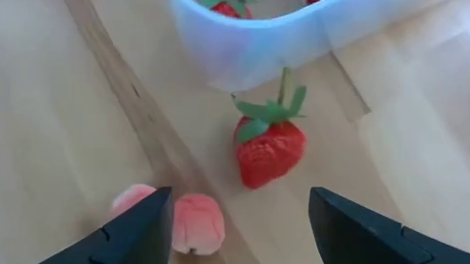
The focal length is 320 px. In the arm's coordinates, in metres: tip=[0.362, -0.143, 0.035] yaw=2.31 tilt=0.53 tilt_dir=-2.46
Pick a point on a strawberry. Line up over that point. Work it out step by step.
Strawberry: at (267, 148)
Going straight down, the gripper lands at: (241, 201)
Error right in the picture ≈ 0.008 m
Error up in the picture ≈ 0.022 m
Picture right, in the arm's axes = (cos(yaw), sin(yaw)) = (cos(2.31), sin(2.31)) = (-0.674, 0.739)
Picture up, in the arm's axes = (-sin(yaw), cos(yaw)) = (-0.739, -0.674)
Move = error right × picture right + error up × picture up = 0.008 × (-0.674, 0.739) + 0.022 × (-0.739, -0.674) = (-0.022, -0.009) m
Goal = tip + move = (0.362, -0.143) + (-0.022, -0.009) = (0.340, -0.152) m
Distance to move = √((-0.022)² + (-0.009)²) = 0.024 m
Lined up before the move (within 0.02 m)? 0.024 ≥ 0.02, so no
